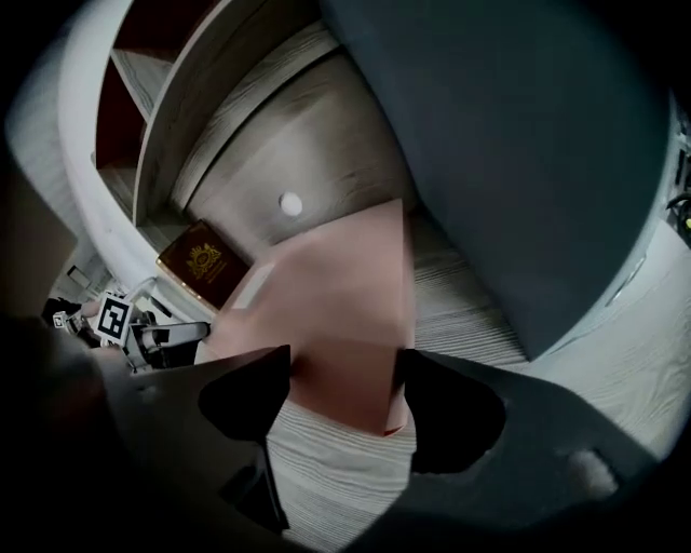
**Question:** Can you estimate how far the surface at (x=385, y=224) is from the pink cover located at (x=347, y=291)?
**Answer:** about 74 millimeters

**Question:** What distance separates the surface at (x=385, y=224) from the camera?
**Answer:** about 143 millimeters

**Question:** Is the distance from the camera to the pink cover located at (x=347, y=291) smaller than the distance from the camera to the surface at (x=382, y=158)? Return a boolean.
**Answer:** true

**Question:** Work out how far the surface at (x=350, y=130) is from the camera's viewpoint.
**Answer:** about 196 millimeters

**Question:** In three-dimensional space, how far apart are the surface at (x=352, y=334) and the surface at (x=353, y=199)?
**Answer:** about 246 millimeters

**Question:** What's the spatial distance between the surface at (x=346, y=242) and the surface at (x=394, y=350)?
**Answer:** about 101 millimeters

